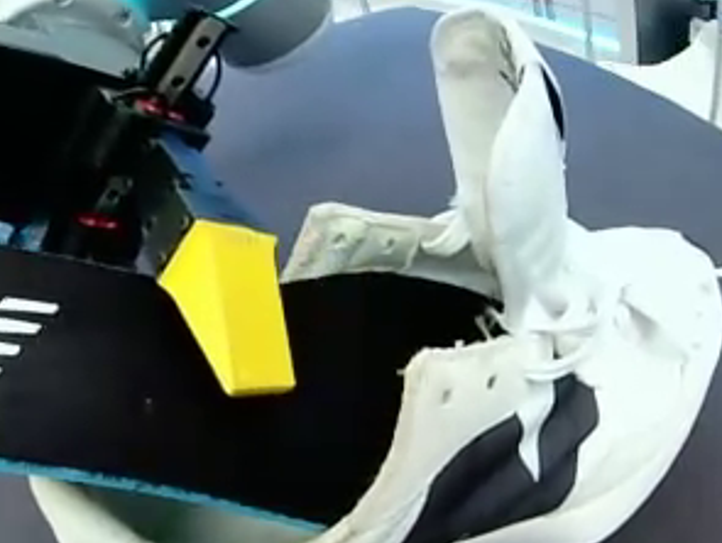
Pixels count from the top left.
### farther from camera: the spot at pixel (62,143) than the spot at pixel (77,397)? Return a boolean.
true

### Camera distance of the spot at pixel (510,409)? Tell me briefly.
13.1 centimetres.

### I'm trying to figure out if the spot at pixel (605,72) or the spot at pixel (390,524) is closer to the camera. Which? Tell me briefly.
Closer: the spot at pixel (390,524)

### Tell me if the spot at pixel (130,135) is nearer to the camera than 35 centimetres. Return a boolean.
true

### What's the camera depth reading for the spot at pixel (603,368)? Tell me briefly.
Around 15.7 centimetres.

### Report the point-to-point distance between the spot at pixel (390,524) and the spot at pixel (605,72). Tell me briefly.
The distance is about 58.0 centimetres.

